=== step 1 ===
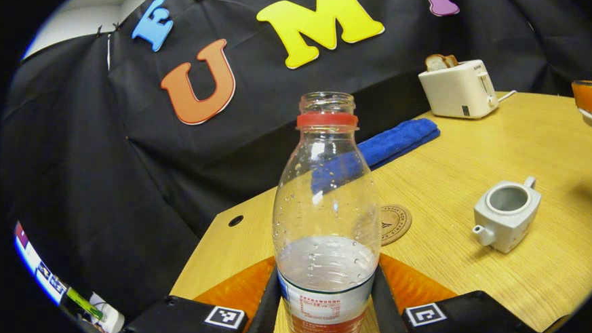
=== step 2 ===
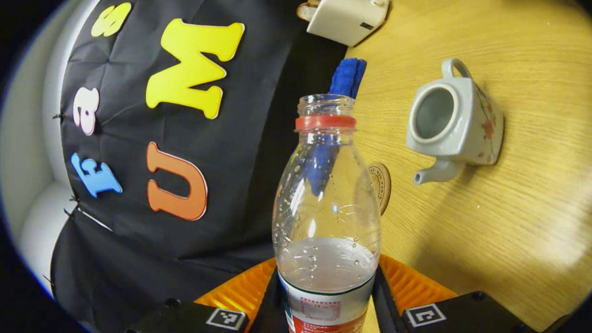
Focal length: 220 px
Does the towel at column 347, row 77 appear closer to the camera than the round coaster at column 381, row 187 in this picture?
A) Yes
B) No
B

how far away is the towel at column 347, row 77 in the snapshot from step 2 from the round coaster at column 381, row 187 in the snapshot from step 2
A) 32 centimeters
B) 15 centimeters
A

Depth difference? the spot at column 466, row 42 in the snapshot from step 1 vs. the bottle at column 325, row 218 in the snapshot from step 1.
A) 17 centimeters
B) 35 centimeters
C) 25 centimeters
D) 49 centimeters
B

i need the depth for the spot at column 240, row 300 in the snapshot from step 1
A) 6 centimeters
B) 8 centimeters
B

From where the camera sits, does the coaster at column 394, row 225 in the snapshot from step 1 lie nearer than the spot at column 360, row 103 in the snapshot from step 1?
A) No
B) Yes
B

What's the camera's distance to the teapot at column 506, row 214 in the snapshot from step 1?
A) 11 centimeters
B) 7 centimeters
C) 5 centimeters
A

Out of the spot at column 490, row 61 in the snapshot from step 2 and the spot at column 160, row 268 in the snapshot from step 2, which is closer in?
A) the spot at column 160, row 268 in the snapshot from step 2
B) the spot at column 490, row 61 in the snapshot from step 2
B

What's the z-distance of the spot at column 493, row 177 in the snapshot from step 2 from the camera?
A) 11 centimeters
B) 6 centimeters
A

